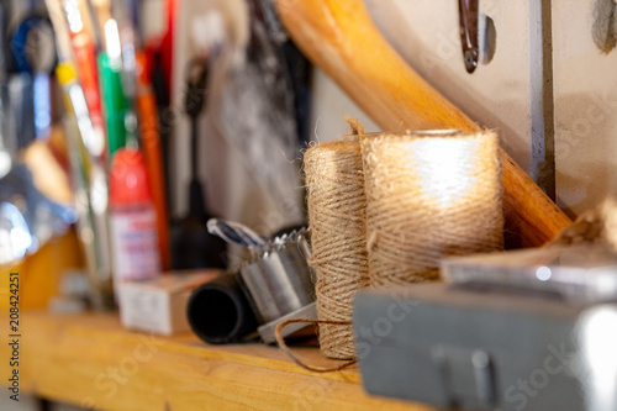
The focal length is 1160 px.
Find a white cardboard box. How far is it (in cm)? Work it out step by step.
Location: (161, 301)
Opposite edges: (120, 319), (222, 272)
Span in the image = √((222 - 120)² + (319 - 272)²) = 112 px
Physical span ≈ 8.2 cm
Depth = focal length × physical span / span in the image = 1160 × 8.2 / 112 = 84.9 cm
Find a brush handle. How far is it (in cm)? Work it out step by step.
Location: (153, 153)
Opposite edges: (141, 52), (165, 269)
Span in the image = √((165 - 141)² + (269 - 52)²) = 218 px
Physical span ≈ 17.9 cm
Depth = focal length × physical span / span in the image = 1160 × 17.9 / 218 = 95.2 cm
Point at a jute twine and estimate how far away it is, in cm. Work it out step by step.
Location: (337, 237)
Opposite edges: (337, 141), (339, 358)
Span in the image = √((339 - 337)² + (358 - 141)²) = 217 px
Physical span ≈ 12.9 cm
Depth = focal length × physical span / span in the image = 1160 × 12.9 / 217 = 69.0 cm
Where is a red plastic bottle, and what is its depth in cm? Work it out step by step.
Location: (132, 219)
Opposite edges: (127, 148), (137, 280)
Span in the image = √((137 - 127)² + (280 - 148)²) = 132 px
Physical span ≈ 10.3 cm
Depth = focal length × physical span / span in the image = 1160 × 10.3 / 132 = 90.5 cm
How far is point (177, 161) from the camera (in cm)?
99.4
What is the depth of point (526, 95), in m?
0.730
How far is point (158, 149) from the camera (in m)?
0.967
